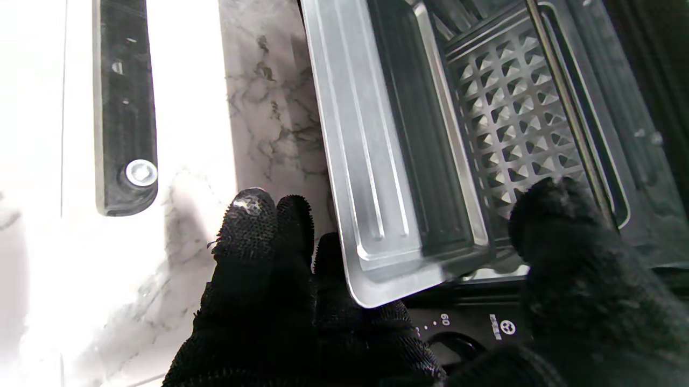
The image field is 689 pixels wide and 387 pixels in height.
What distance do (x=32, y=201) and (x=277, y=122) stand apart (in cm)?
13.3

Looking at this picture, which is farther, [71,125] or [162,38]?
[162,38]

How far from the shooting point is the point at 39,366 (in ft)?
0.326

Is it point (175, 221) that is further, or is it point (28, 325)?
point (175, 221)

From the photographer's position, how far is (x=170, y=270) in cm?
13.6

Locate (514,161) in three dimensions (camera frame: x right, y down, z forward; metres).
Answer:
(0.178, -0.036, 0.295)

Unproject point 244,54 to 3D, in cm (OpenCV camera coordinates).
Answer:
(-6.4, -9.7, 20.0)

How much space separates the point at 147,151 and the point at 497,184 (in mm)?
305

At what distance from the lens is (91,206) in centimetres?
12.1

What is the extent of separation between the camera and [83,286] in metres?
0.113

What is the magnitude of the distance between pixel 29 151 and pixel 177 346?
9.9 centimetres

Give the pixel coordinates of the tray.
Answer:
(371,161)

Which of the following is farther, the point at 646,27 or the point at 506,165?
the point at 506,165

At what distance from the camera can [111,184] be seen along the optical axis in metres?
0.110

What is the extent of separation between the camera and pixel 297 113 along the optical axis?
223mm

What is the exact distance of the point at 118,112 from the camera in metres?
0.116

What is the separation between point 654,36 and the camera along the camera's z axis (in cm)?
10.9

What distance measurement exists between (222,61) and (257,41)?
0.040 meters
